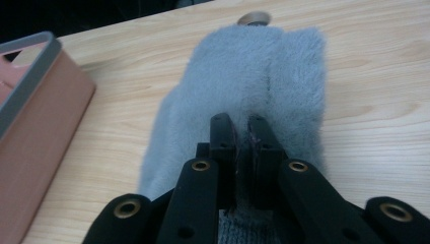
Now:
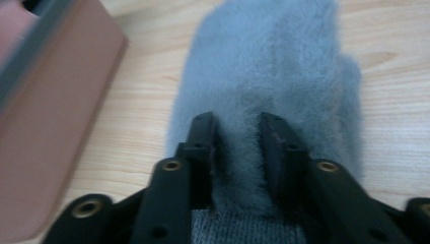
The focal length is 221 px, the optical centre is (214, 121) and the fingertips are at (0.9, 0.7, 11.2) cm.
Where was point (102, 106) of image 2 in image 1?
[70, 145]
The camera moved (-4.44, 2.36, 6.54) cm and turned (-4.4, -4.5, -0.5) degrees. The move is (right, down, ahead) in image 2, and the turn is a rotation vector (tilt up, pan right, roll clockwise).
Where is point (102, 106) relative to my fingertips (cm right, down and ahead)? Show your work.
In image 1: (70, 145)
Lens distortion: small
With the camera's turn undone = (70, 145) rotated by (4.4, 4.5, 0.5) degrees = (94, 126)
Parallax in y = 126 - 106 = 20 px
Pixels from centre = 126 - 121 = 5 px
Depth = (focal length · move down - pixels from centre · move ahead) / parallax = (221 · 2.36 - 5 · 6.54) / 20 = (521.56 - 32.7) / 20 = 488.86 / 20 = 24.4 cm
Right of the camera = (x - centre x) · depth / focal length = (102 - 214) · 24.4 / 221 = -12.4 cm
Down from the camera = (y - centre y) · depth / focal length = (106 - 121) · 24.4 / 221 = -1.7 cm
From the fingertips = (right, down, depth) - fingertips = (-12.4, -1.7, 24.4) - (0.9, 0.7, 11.2) = (-13.3, -2.4, 13.2) cm
Between the fingers? no
